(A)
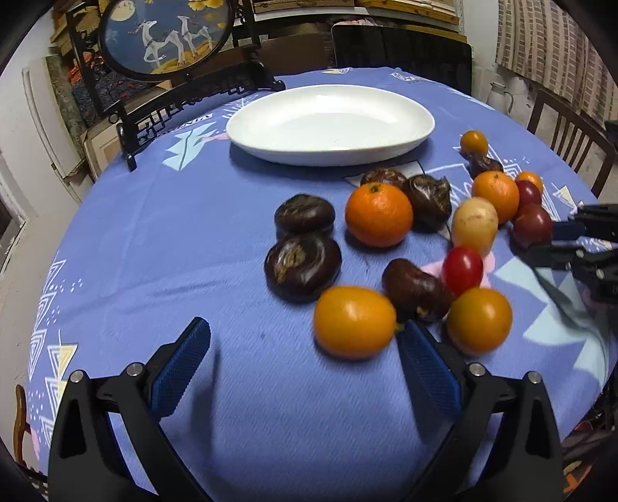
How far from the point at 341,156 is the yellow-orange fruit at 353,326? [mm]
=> about 138 millimetres
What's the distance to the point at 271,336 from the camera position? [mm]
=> about 127 millimetres
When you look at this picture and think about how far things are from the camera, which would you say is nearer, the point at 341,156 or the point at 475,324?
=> the point at 475,324
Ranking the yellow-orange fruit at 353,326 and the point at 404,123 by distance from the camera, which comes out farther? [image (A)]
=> the point at 404,123
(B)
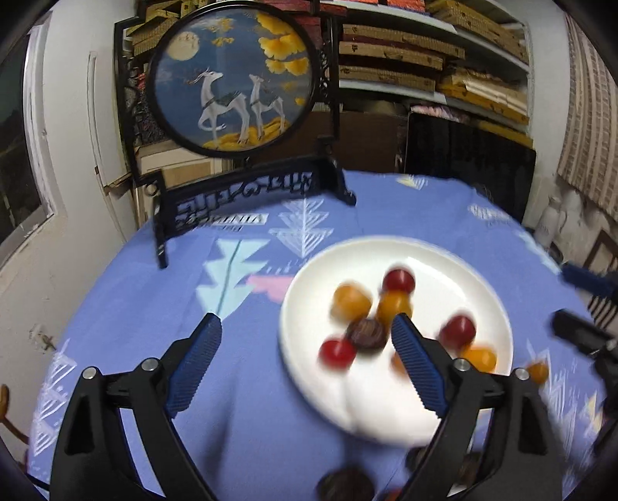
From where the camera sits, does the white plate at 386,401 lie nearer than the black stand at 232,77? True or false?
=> true
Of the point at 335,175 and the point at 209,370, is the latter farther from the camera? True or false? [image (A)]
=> false
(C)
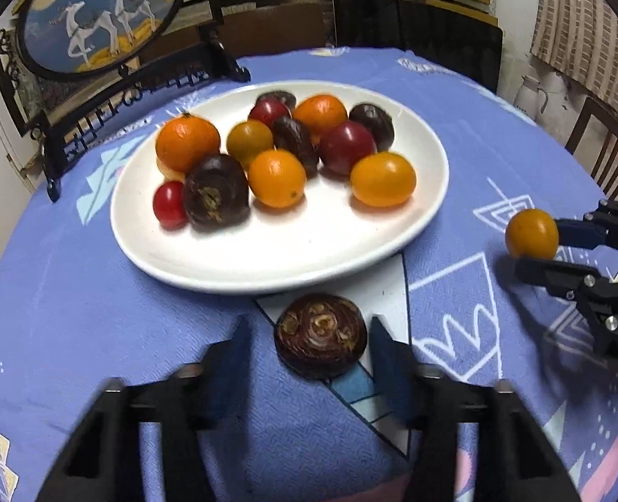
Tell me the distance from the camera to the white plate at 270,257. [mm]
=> about 147 millimetres
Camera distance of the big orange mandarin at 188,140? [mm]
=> about 138 millimetres
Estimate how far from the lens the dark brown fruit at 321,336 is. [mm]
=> about 104 millimetres
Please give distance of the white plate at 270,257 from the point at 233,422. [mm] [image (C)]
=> about 91 millimetres
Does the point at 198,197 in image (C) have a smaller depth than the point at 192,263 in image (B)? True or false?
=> true
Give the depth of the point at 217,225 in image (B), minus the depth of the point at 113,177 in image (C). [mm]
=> 180 millimetres
